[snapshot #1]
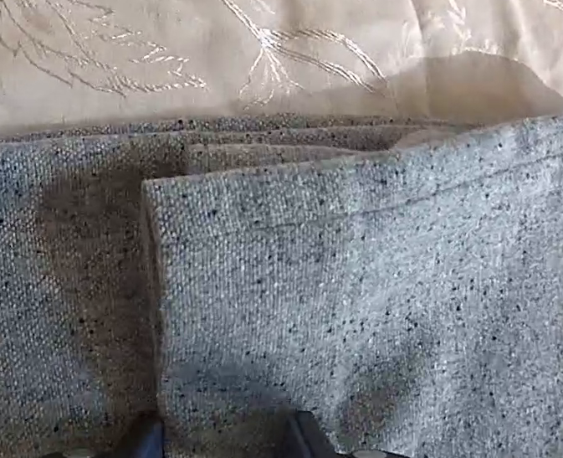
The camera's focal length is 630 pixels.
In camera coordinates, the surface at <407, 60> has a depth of 21 centimeters.
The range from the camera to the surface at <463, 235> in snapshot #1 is 17 centimeters.
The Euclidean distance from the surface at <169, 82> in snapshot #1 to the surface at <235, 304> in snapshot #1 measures 8 centimeters.
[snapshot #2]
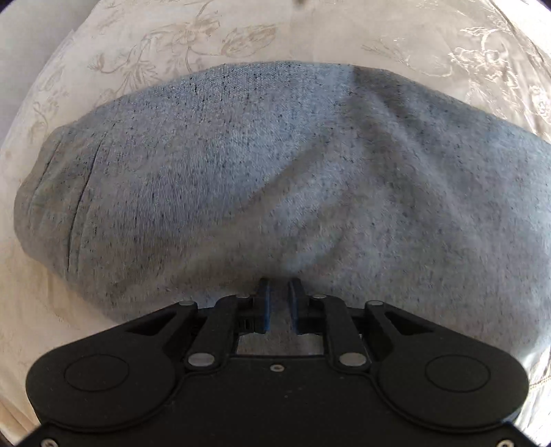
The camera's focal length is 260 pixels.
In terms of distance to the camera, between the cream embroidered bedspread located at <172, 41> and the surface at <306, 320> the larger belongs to the cream embroidered bedspread located at <172, 41>.
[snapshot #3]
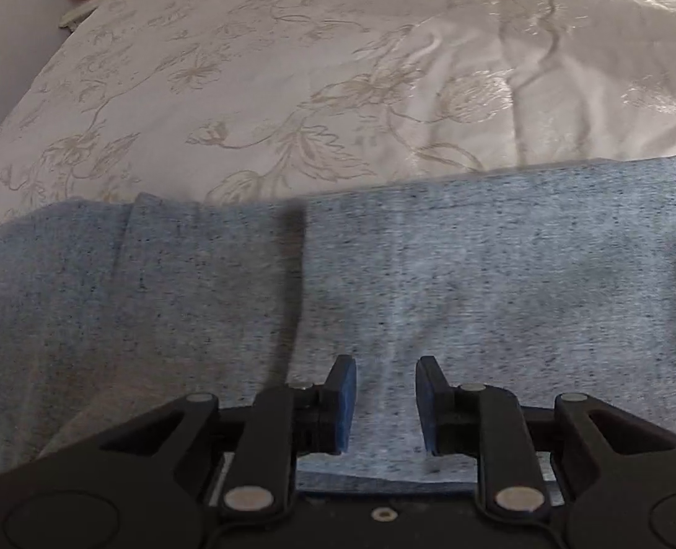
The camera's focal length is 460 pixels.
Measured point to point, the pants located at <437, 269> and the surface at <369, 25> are 28 centimeters apart.
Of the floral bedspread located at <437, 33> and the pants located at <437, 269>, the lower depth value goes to the pants.
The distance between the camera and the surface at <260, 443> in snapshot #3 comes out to 7 centimeters.
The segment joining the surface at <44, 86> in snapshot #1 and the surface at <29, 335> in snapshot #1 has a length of 7 centimeters.
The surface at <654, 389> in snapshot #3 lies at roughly 17 centimeters from the camera.
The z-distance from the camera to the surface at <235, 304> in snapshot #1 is 13 centimeters.
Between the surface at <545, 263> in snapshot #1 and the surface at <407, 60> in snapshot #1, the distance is 8 centimeters.
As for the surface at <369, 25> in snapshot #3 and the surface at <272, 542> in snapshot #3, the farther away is the surface at <369, 25> in snapshot #3.
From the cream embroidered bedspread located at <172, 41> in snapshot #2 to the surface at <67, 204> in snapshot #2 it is 19 centimeters.
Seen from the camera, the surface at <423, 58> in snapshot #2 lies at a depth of 16 centimeters.
